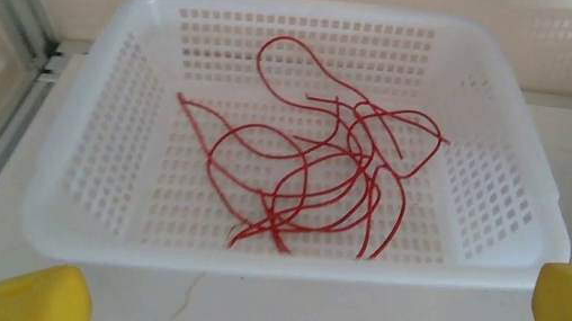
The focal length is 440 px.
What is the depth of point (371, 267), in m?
0.261
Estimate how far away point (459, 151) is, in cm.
40.6
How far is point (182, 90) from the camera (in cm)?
46.3
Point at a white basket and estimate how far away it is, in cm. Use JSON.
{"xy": [119, 194], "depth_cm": 36.0}
